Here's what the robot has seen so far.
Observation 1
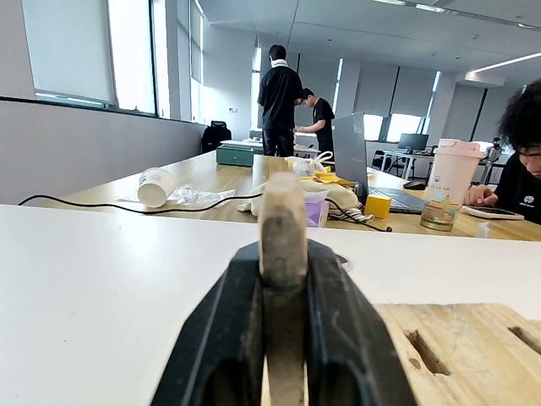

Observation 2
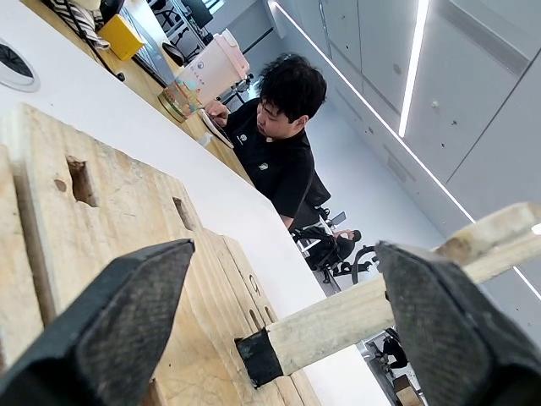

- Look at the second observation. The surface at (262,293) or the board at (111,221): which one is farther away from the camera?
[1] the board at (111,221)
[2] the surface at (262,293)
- [2] the surface at (262,293)
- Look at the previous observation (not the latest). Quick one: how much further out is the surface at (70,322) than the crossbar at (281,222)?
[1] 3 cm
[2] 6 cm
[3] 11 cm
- [3] 11 cm
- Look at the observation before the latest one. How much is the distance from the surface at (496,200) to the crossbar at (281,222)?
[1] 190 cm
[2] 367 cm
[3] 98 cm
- [3] 98 cm
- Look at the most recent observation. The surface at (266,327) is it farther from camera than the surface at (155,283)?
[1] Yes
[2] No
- [1] Yes
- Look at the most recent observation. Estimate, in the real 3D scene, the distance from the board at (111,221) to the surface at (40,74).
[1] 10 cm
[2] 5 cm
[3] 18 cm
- [3] 18 cm
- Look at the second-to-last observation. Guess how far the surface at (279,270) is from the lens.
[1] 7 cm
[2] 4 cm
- [1] 7 cm
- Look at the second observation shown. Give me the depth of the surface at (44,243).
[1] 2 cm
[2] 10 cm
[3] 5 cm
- [2] 10 cm
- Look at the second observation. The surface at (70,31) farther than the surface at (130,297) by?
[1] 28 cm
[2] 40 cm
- [1] 28 cm
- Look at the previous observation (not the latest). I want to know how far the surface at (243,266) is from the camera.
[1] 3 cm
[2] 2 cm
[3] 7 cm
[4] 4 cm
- [3] 7 cm
